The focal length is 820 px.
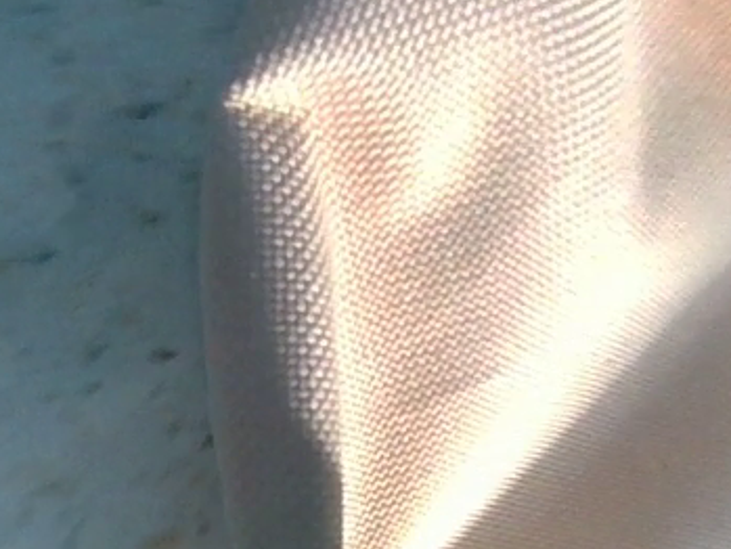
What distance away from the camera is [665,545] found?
5.89 inches

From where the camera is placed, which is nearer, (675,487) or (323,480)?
(323,480)

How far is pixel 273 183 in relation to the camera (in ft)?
0.317

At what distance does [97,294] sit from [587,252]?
0.257ft

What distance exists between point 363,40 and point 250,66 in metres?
0.015

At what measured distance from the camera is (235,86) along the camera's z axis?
0.105 metres

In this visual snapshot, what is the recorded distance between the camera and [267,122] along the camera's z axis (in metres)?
0.101

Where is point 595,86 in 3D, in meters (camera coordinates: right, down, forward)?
(0.035, -0.028, 0.131)

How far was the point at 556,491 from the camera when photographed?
144 millimetres

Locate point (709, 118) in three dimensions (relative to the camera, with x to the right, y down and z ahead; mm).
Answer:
(57, -26, 145)

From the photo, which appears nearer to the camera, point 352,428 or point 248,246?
point 248,246

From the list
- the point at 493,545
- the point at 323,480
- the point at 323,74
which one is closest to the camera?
the point at 323,480

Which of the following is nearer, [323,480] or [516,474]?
[323,480]

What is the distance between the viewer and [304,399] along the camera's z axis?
0.085 m

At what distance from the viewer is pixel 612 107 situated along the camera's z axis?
0.134 metres

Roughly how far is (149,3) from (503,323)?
7.3 cm

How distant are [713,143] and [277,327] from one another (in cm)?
9.4

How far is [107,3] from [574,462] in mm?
107

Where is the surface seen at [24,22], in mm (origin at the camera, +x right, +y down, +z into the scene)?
(-49, -36, 118)

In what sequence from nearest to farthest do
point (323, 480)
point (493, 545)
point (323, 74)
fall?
point (323, 480) → point (323, 74) → point (493, 545)

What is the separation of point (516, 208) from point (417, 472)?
0.145 ft

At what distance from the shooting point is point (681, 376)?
15.1 centimetres

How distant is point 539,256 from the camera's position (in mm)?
133
